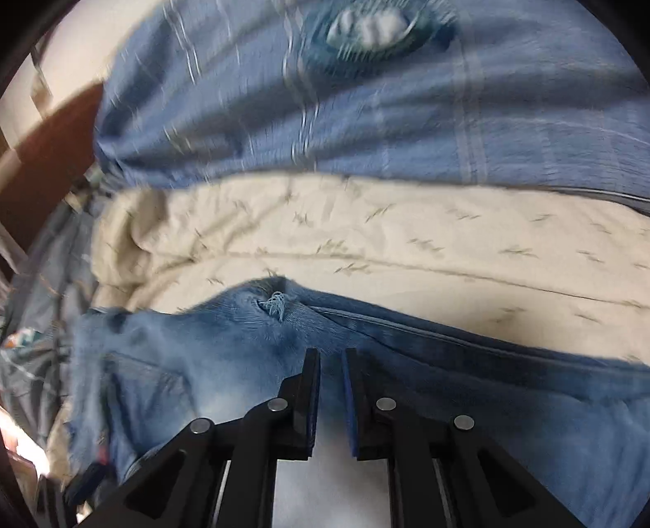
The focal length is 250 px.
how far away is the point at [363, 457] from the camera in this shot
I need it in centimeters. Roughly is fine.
About 6 cm.
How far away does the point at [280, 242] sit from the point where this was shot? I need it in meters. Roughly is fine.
About 0.22 m.
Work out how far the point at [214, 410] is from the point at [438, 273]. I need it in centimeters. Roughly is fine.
About 16 cm.
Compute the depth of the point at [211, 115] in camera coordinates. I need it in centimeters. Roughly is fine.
About 22 cm.
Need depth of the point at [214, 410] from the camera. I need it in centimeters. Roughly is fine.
About 12 cm.
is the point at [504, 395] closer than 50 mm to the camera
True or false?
False.
